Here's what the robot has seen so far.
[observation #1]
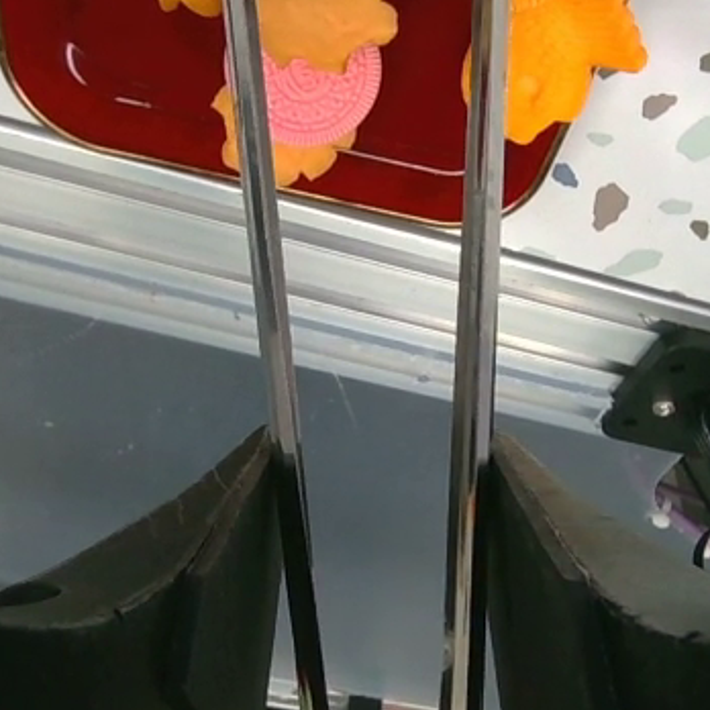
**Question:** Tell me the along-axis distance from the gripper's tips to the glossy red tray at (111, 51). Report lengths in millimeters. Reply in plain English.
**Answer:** 147 millimetres.

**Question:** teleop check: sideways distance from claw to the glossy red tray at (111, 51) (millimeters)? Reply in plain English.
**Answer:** Looks like 85 millimetres left.

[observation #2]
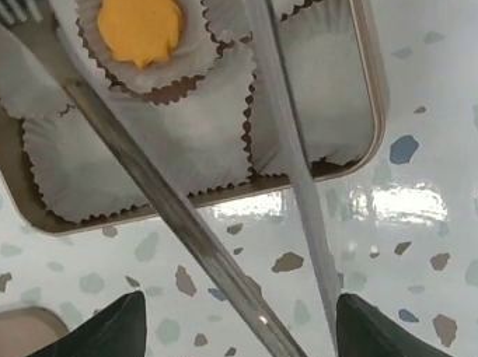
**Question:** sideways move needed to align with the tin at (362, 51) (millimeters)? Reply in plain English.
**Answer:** 52 millimetres right, approximately.

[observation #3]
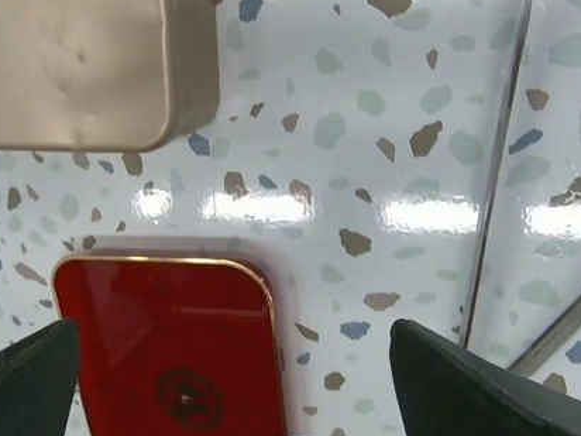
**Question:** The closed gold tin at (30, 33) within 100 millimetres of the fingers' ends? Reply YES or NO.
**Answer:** NO

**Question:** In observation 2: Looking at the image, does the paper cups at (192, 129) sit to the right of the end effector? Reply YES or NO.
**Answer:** NO

